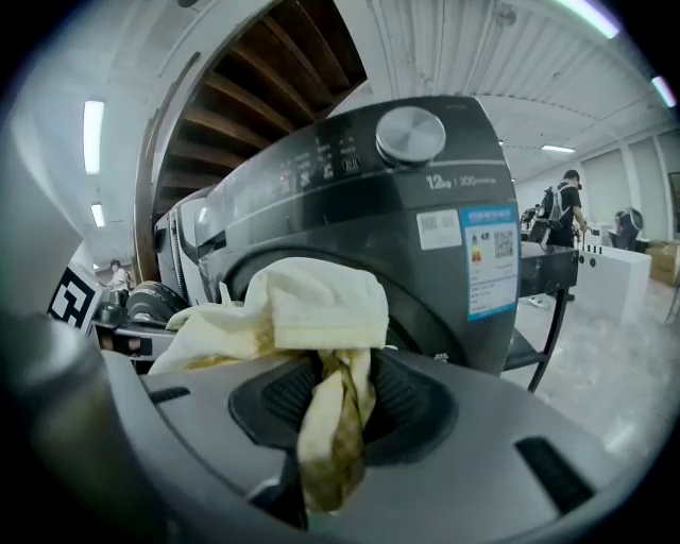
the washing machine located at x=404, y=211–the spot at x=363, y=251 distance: 5.4 cm.
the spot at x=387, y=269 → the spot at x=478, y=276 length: 9.0 cm.
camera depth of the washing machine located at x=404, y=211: 14.0 cm.
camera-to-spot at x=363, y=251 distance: 15.8 cm.
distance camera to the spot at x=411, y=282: 14.8 cm.
